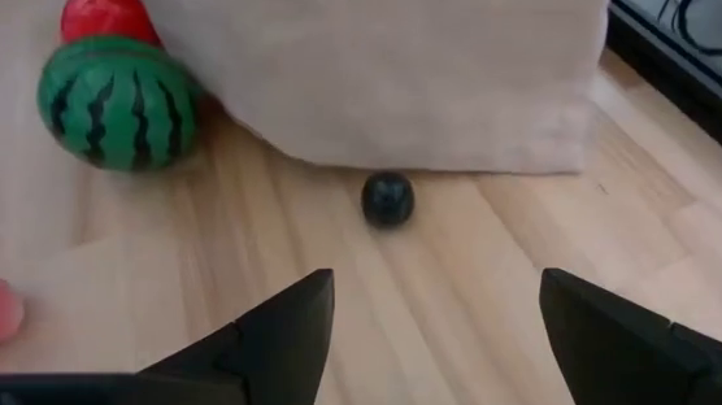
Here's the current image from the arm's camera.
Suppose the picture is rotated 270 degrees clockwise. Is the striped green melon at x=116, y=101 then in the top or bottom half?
bottom

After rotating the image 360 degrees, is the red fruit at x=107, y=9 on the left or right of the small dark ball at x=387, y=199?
left

